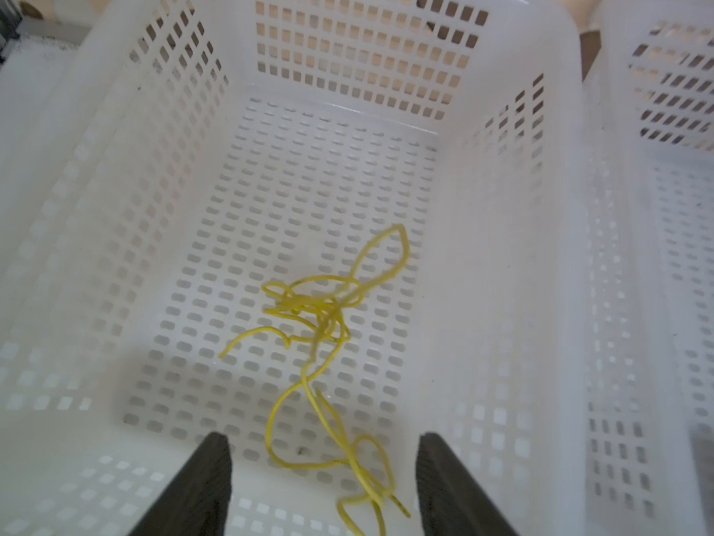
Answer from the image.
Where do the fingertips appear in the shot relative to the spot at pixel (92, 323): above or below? Below
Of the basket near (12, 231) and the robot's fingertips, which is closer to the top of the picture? The basket near (12, 231)
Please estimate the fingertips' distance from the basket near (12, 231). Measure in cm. About 16.3 centimetres
